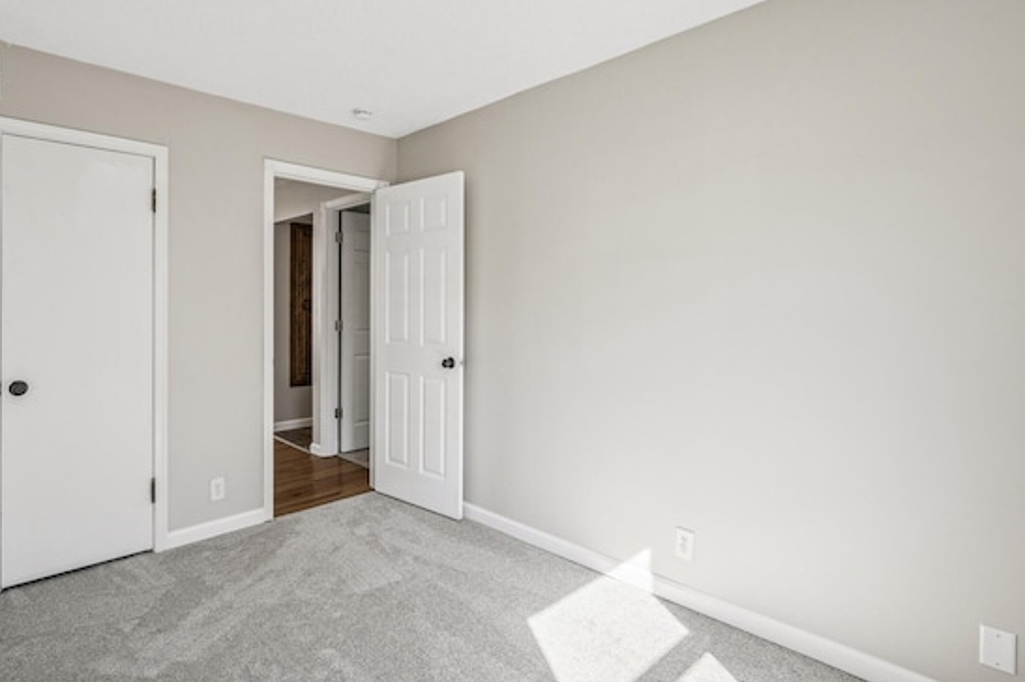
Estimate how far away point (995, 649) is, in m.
1.732
